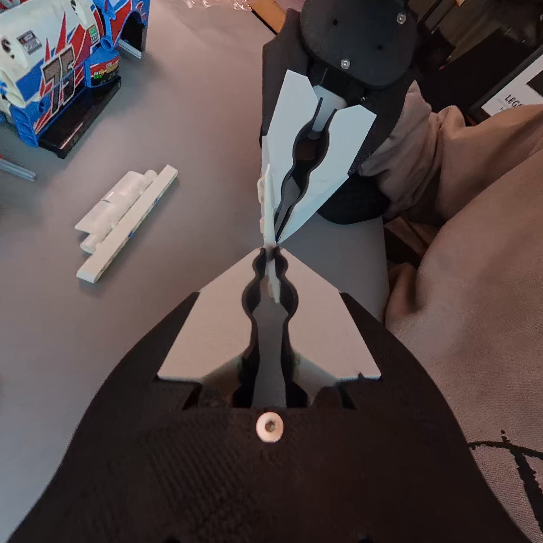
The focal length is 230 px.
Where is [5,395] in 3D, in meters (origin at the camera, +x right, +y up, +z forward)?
(-0.106, -0.049, 0.091)

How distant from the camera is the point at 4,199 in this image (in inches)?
4.58

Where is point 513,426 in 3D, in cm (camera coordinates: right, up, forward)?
(15.6, -10.0, 14.6)

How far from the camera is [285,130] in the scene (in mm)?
144

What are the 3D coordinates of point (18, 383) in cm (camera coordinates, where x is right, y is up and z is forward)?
(-10.4, -4.6, 9.4)

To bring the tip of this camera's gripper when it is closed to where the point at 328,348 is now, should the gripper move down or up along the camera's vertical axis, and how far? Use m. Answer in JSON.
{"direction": "down", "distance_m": 0.039}

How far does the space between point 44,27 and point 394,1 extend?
194 mm

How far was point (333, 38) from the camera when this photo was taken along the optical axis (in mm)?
135

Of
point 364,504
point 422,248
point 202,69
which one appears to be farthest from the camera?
point 422,248

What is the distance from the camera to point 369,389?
2.43 inches

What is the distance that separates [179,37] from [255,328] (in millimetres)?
358

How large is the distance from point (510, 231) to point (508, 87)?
1.910 feet

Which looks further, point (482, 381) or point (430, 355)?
point (430, 355)

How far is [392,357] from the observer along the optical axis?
0.228 ft

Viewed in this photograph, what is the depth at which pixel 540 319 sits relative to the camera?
0.532ft

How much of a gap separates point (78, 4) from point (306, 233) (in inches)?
8.63

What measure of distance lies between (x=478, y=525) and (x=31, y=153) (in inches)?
8.90

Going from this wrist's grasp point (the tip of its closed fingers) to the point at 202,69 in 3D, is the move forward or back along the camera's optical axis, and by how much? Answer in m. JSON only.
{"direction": "forward", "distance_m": 0.108}

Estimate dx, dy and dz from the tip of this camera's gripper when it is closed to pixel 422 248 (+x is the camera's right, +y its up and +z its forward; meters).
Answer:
(0.283, 0.028, 0.275)

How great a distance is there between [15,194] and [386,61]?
0.734 feet

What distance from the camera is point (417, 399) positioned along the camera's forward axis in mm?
59

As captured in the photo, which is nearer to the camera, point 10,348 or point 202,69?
point 10,348

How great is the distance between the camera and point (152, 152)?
17.7 cm

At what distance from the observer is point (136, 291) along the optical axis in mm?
131

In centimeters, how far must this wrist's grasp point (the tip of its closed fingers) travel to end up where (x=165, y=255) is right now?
6.9

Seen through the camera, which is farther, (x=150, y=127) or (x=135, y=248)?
(x=150, y=127)

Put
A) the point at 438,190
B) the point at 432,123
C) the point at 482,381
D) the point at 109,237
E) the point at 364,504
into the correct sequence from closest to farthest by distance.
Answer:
the point at 364,504
the point at 109,237
the point at 482,381
the point at 432,123
the point at 438,190
